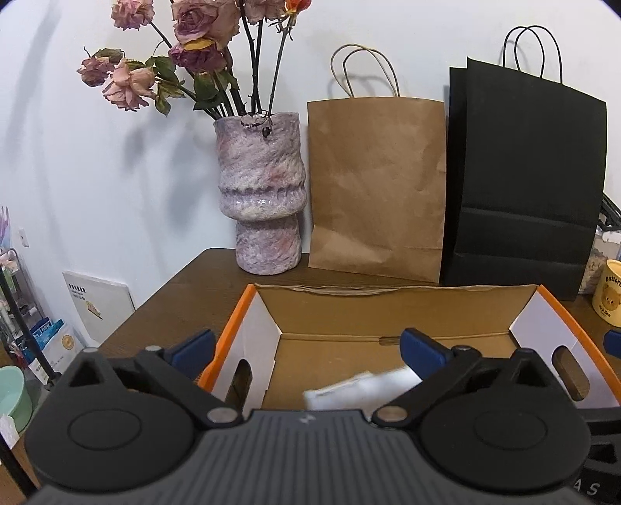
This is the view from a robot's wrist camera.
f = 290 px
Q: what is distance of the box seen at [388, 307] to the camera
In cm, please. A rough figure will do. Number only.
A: 29
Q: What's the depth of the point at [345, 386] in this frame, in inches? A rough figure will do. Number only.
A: 10
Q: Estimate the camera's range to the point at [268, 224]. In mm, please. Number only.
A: 421
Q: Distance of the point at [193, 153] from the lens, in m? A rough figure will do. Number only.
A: 0.51
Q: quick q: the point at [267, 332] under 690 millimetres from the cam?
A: yes
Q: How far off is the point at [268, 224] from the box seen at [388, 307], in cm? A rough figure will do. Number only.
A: 22
